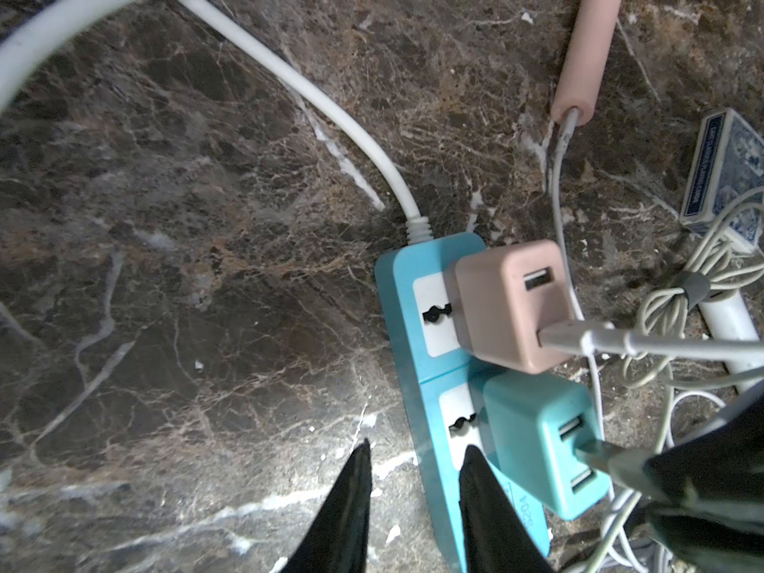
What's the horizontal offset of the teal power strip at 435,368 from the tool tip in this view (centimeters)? Right 1.1 centimeters.
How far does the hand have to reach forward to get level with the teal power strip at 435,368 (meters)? 0.048 meters.
